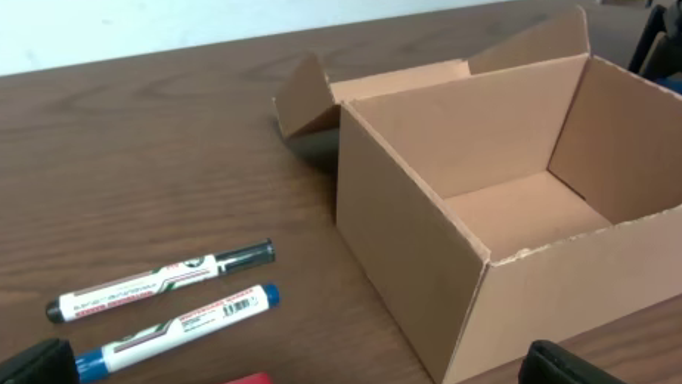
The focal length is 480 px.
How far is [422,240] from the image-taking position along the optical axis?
0.236 meters

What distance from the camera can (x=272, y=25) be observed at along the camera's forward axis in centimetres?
60.4

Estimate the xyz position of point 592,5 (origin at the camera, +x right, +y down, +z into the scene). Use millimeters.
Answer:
(362, -271, 732)

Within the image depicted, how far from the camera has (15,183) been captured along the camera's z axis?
1.189 feet

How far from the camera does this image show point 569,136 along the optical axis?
381 mm

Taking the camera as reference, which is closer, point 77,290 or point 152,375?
point 152,375

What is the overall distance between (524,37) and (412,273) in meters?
0.238

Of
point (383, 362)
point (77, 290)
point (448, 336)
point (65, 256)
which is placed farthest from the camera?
point (65, 256)

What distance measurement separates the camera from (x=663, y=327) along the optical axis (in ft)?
0.966

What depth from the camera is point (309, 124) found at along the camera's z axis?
0.339m

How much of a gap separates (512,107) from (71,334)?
319mm

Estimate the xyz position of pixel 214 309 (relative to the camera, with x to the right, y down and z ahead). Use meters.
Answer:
(-0.072, 0.067, 0.267)

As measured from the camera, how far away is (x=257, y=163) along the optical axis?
0.400 metres

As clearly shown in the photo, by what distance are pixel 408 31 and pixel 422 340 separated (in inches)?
18.62

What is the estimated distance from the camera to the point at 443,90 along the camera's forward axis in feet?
1.015

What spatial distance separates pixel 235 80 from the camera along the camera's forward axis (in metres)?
0.512

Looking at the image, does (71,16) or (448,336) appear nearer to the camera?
(448,336)

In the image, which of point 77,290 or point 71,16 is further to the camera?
point 71,16

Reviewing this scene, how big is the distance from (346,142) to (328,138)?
5.83 inches

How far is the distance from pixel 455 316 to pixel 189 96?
36.4 centimetres

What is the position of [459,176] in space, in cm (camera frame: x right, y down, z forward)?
(8.6, -1.1, 36.4)

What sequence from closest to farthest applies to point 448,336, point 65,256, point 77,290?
point 448,336, point 77,290, point 65,256

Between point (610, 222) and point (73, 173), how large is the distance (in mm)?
417
